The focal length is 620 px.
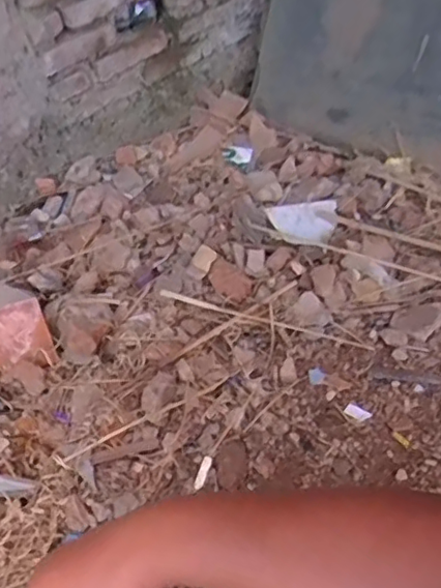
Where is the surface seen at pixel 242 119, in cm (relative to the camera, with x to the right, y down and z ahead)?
(5.8, -46.0, 168.2)

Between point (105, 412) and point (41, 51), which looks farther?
point (41, 51)

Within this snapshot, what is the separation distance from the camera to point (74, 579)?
1.273 feet

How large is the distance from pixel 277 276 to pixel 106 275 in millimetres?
353

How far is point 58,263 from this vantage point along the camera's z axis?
1.270m

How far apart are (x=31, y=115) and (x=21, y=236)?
26.5 cm

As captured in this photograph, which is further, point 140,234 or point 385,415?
point 140,234

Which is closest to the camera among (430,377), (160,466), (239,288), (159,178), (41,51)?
(160,466)

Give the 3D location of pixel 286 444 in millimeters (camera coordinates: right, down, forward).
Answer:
(108, 249, 1001)

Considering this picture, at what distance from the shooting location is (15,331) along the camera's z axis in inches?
42.22

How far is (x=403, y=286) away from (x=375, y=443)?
1.131 ft

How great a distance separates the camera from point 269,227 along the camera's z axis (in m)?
1.366

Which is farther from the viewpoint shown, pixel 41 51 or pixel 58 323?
pixel 41 51

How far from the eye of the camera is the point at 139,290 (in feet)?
3.956

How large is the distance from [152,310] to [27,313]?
242 millimetres

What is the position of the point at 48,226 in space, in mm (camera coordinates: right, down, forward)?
(-397, -154, 1421)

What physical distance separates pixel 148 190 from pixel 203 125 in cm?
29.2

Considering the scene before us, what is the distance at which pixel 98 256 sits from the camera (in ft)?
4.358

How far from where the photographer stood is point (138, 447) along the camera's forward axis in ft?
3.272

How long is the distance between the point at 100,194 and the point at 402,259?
70.4cm

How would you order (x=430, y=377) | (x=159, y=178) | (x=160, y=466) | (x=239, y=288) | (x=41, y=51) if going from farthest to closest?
(x=159, y=178)
(x=41, y=51)
(x=239, y=288)
(x=430, y=377)
(x=160, y=466)

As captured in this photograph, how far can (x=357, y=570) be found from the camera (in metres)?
0.356

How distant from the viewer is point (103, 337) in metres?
1.104
